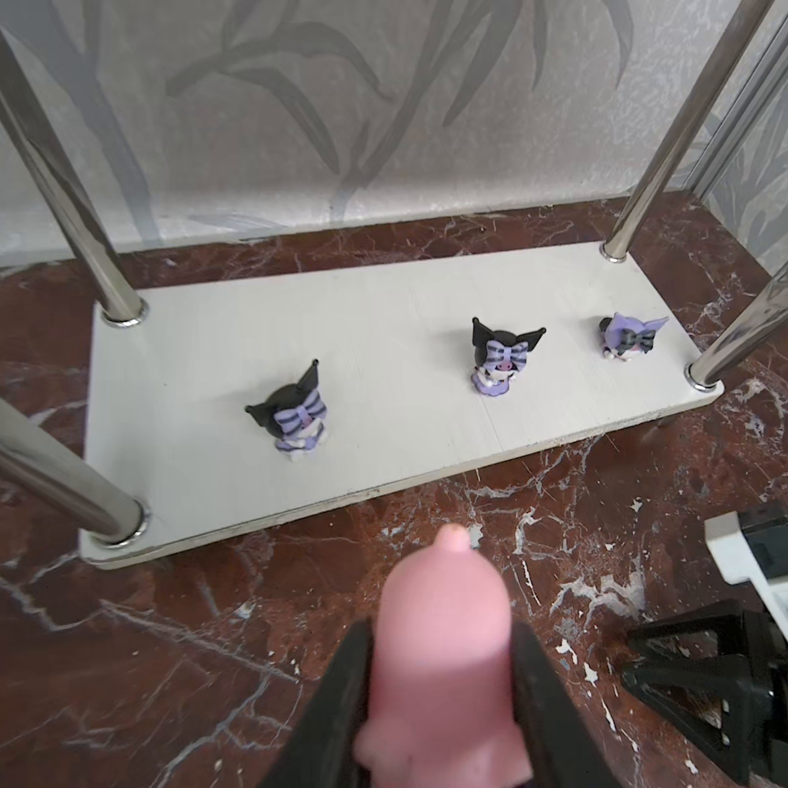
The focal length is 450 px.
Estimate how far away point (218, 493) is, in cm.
28.2
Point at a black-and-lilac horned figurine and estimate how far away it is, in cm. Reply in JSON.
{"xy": [288, 414], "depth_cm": 26.2}
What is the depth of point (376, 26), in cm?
42.3
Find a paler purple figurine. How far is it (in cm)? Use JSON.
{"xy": [628, 334], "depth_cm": 36.6}
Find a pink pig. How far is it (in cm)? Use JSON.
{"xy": [438, 738], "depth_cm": 7.5}
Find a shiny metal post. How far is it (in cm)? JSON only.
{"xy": [34, 125], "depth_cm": 23.0}
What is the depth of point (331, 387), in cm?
33.7
